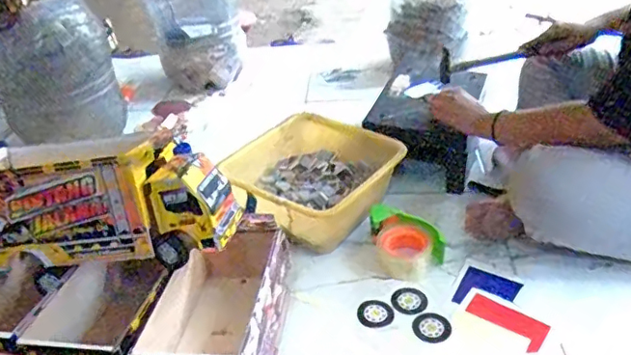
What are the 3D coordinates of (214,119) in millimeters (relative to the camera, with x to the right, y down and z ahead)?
(-255, -148, 1414)

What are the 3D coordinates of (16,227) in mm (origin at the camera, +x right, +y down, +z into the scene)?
(-381, 63, 713)

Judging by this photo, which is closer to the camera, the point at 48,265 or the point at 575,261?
the point at 48,265

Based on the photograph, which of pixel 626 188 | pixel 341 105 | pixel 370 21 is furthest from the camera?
pixel 370 21

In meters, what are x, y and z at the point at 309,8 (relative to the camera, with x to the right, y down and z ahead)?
(-0.025, -0.667, 2.205)

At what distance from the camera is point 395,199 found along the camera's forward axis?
1084 millimetres

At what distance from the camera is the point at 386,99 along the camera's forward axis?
1.13 metres

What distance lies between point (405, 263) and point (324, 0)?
158.9cm

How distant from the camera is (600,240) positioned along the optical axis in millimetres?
834

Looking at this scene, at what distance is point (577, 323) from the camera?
820 mm

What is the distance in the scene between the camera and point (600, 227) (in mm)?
832

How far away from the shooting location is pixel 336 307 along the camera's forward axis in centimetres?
88.6

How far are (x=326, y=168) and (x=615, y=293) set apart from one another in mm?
536

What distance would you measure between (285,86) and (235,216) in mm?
894

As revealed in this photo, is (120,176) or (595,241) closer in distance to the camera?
(120,176)

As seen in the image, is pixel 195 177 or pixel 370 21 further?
pixel 370 21

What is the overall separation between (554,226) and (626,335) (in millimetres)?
180

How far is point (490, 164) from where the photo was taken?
1.09m

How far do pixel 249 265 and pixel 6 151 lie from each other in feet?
1.28

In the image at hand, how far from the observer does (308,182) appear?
3.542 feet

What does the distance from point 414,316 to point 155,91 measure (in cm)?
102.9

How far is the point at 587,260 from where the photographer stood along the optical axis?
90.7 centimetres

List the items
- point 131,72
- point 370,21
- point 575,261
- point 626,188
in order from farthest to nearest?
point 370,21 > point 131,72 > point 575,261 > point 626,188
